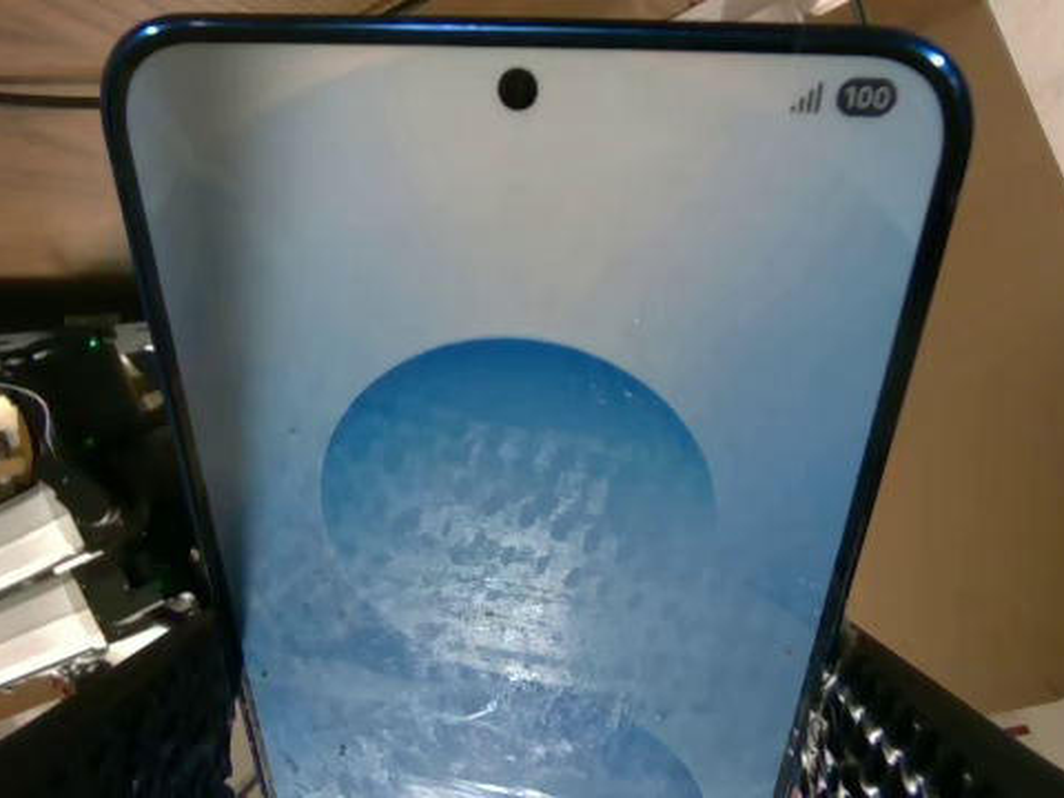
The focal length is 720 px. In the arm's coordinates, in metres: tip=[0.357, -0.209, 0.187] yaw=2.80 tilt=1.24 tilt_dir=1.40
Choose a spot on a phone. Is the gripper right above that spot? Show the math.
Phone: at (537, 251)
Where the gripper would land: (524, 654)
Error right in the picture ≈ 0.024 m
Error up in the picture ≈ 0.026 m
Picture right, in the arm's axes = (cos(yaw), sin(yaw)) = (cos(2.80), sin(2.80)) = (-0.942, 0.335)
Picture up, in the arm's axes = (-sin(yaw), cos(yaw)) = (-0.335, -0.942)
Move = error right × picture right + error up × picture up = 0.024 × (-0.942, 0.335) + 0.026 × (-0.335, -0.942) = (-0.031, -0.016) m
Target = tip + move = (0.357, -0.209) + (-0.031, -0.016) = (0.326, -0.225) m
Distance to move = √((-0.031)² + (-0.016)²) = 0.035 m
Lined up (within 0.02 m)? 0.035 ≥ 0.02, so no
